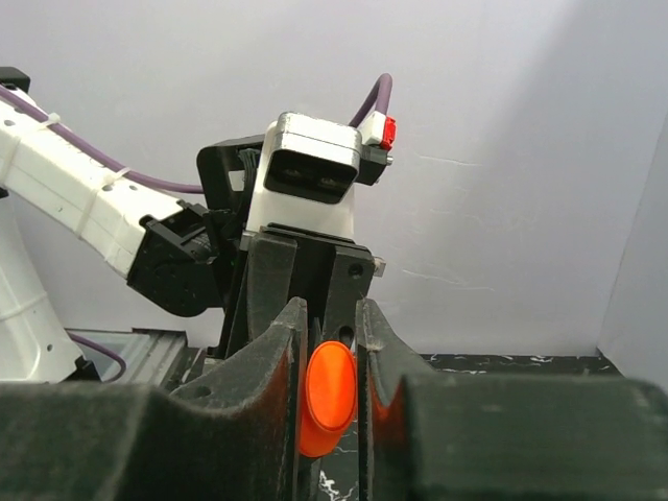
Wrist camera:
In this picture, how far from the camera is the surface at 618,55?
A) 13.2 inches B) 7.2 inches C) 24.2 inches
C
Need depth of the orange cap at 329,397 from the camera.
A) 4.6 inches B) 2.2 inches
A
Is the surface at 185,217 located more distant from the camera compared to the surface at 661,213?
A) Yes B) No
B
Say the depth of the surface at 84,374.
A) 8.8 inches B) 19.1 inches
B
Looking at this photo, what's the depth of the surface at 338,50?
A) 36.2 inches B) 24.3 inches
B
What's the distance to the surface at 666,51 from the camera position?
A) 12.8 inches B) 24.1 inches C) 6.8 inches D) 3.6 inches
B
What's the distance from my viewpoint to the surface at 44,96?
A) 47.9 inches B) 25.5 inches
B
